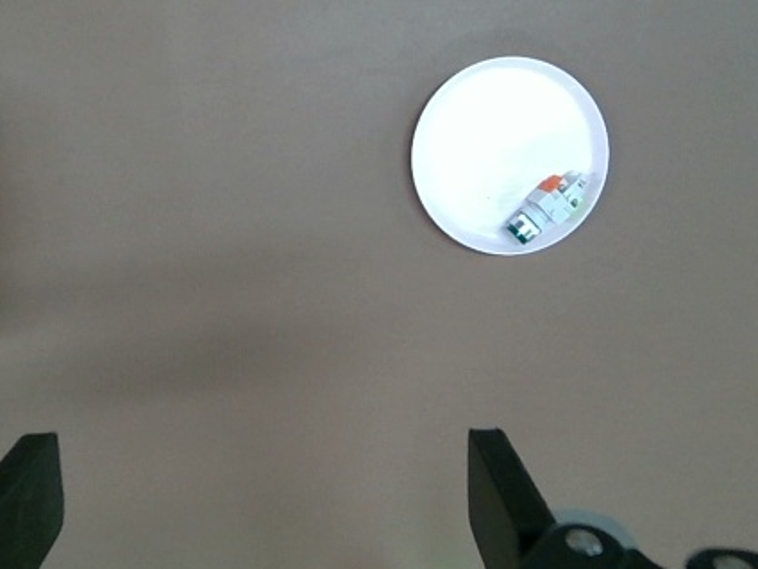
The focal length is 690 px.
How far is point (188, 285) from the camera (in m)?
0.67
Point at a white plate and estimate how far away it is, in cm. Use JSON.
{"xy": [510, 122], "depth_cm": 65.1}
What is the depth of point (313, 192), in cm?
66.3
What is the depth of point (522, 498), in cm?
11.8
